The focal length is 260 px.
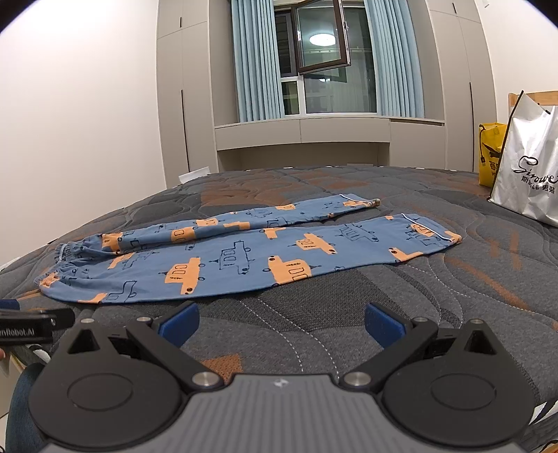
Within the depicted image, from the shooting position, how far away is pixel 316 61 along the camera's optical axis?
7.094 feet

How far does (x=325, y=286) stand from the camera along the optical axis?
0.238 metres

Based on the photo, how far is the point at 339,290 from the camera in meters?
0.231

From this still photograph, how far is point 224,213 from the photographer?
0.578 meters

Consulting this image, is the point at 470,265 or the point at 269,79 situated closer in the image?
the point at 470,265

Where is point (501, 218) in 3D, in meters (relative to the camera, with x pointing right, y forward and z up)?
(0.513, 0.442, 0.056)

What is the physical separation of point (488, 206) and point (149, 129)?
228.5cm

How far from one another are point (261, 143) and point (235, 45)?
1187 millimetres

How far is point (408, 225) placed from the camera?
37.6 centimetres

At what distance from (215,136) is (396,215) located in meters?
1.842

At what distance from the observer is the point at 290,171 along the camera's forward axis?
48.95 inches

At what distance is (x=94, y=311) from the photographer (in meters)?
0.212

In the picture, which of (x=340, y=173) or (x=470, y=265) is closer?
(x=470, y=265)

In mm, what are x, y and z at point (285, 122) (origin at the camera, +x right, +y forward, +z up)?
(22, 1780, 887)

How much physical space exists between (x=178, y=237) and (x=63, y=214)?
1.422 metres

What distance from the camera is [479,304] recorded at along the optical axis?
0.193 metres

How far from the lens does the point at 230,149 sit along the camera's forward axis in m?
2.132

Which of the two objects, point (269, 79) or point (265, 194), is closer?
point (265, 194)

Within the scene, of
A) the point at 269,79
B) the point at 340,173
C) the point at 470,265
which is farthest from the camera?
the point at 269,79

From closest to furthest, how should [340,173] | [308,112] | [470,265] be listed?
1. [470,265]
2. [340,173]
3. [308,112]

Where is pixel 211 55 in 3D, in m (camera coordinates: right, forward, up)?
(-0.590, 1.660, 1.540)

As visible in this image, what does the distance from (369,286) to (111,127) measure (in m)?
1.983

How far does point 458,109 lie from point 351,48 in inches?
56.55
